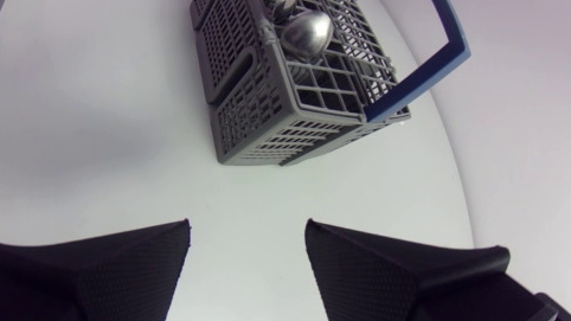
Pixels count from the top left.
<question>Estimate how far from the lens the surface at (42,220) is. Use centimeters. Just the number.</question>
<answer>14</answer>
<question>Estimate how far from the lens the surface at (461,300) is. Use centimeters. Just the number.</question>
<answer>4</answer>
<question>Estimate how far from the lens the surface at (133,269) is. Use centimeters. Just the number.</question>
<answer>6</answer>
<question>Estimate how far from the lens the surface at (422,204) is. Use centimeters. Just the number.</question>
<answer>44</answer>
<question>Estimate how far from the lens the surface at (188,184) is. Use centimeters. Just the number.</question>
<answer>22</answer>
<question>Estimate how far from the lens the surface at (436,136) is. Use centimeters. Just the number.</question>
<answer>58</answer>
